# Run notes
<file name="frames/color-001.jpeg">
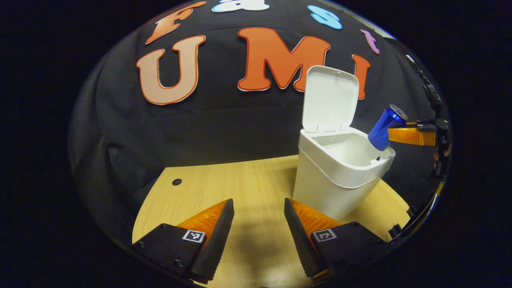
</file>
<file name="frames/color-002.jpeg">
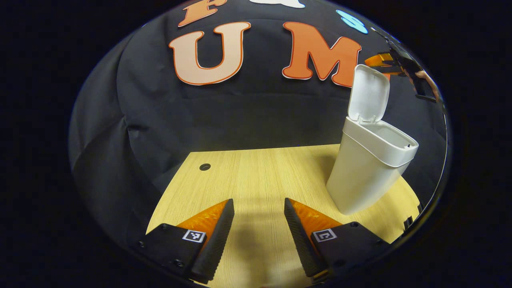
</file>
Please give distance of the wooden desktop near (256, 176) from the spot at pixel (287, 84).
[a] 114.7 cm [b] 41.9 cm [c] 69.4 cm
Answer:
[b] 41.9 cm
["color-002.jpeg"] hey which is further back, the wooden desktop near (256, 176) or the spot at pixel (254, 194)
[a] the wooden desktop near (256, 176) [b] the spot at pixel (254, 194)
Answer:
[a] the wooden desktop near (256, 176)
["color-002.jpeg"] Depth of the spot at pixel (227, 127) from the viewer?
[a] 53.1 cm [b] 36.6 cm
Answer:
[a] 53.1 cm
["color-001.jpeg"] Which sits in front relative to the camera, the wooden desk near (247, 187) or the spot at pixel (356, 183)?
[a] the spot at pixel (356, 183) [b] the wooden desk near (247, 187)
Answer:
[a] the spot at pixel (356, 183)
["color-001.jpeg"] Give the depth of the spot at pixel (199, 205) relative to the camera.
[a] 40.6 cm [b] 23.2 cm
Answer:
[a] 40.6 cm
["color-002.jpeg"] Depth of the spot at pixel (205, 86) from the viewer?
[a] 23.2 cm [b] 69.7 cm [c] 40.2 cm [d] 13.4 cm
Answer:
[c] 40.2 cm
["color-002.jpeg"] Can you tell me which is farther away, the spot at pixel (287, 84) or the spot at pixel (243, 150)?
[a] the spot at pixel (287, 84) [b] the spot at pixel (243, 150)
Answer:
[b] the spot at pixel (243, 150)
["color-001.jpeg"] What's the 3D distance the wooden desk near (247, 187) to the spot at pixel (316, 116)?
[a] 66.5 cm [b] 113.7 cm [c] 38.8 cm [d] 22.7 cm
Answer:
[c] 38.8 cm
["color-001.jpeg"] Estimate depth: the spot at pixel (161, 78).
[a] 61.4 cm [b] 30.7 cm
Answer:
[b] 30.7 cm
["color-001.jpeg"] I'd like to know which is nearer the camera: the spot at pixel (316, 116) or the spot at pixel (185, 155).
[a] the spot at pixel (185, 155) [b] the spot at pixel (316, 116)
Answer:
[b] the spot at pixel (316, 116)
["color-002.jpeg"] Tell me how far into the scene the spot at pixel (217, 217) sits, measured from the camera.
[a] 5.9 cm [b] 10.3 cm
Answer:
[b] 10.3 cm
